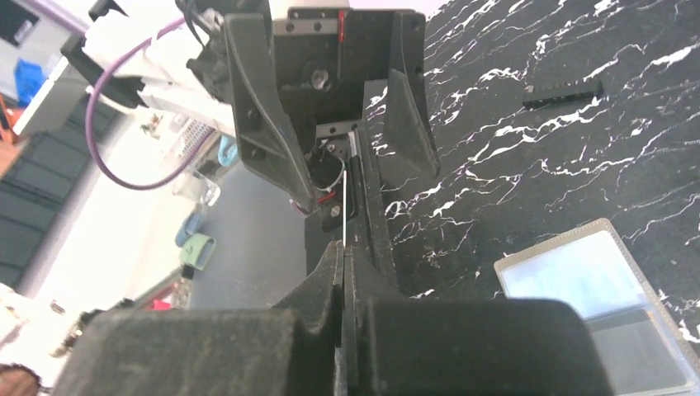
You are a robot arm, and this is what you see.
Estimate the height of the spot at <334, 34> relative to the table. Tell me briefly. The spot at <334, 34> is 25.1 cm above the table.
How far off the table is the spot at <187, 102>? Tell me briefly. Relative to the table, the height of the spot at <187, 102> is 25.1 cm.
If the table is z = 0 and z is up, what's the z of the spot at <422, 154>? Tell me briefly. Relative to the table, the height of the spot at <422, 154> is 16.8 cm.
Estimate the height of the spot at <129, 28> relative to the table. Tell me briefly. Relative to the table, the height of the spot at <129, 28> is 35.0 cm.
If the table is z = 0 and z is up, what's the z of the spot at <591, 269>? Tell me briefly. Relative to the table, the height of the spot at <591, 269> is 2.1 cm.
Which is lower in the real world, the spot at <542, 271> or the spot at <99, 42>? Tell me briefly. The one that's lower is the spot at <542, 271>.
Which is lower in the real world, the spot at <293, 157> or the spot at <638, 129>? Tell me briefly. The one that's lower is the spot at <638, 129>.
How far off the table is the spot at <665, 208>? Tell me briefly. Measured up from the table, the spot at <665, 208> is at 0.0 cm.
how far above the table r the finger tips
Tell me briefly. The fingertips are 25.2 cm off the table.
